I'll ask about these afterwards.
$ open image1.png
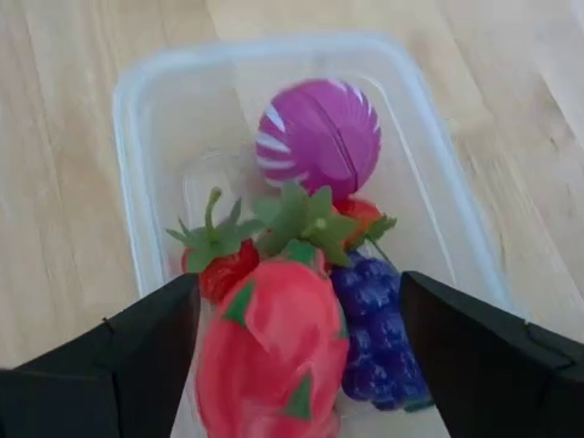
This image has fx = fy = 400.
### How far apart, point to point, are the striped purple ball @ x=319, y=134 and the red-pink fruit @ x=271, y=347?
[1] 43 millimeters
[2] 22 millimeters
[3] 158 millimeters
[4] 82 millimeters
4

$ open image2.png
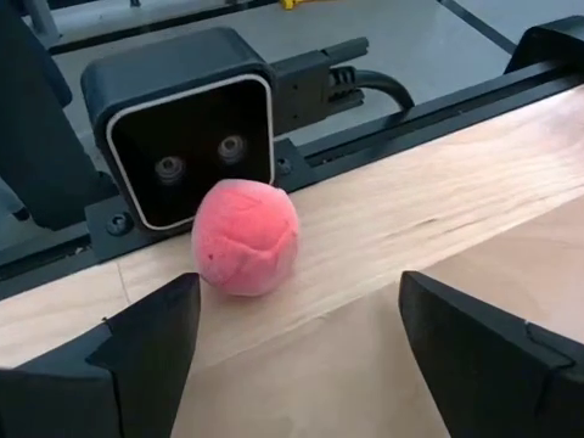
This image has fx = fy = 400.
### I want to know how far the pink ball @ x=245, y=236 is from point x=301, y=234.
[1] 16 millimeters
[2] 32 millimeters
2

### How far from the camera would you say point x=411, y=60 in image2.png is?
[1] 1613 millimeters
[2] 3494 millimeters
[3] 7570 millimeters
1

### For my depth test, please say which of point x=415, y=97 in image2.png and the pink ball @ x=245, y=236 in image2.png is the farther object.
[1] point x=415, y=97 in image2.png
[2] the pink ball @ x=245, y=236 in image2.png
1

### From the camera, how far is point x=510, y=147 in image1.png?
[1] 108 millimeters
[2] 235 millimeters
2

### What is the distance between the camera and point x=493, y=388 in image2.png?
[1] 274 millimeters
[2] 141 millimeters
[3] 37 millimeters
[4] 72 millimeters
4

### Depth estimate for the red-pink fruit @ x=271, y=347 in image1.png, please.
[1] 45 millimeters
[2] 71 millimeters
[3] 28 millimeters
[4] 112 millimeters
4

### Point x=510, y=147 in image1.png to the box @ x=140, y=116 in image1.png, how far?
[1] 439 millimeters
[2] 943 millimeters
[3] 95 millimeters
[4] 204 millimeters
4

